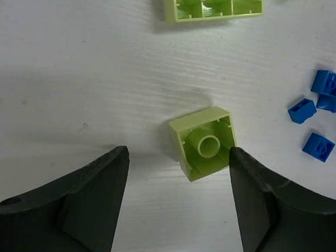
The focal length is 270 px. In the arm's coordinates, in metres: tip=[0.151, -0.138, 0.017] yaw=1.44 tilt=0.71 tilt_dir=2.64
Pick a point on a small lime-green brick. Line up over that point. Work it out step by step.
Small lime-green brick: pixel (203, 142)
Going straight down, the gripper lands at: (182, 151)
Offset right in the picture ≈ 0.012 m
Offset up in the picture ≈ 0.005 m
Picture right, in the arm's axes = (cos(yaw), sin(yaw)) = (cos(1.44), sin(1.44)) = (0.130, 0.991)
Picture up, in the arm's axes = (-sin(yaw), cos(yaw)) = (-0.991, 0.130)
Move = offset right × picture right + offset up × picture up = 0.012 × (0.130, 0.991) + 0.005 × (-0.991, 0.130) = (-0.003, 0.013) m
Target = tip + move = (0.151, -0.138) + (-0.003, 0.013) = (0.148, -0.125) m
Distance to move = √((-0.003)² + 0.013²) = 0.013 m
Lined up to begin with (within 0.02 m)? 0.013 < 0.02, so yes
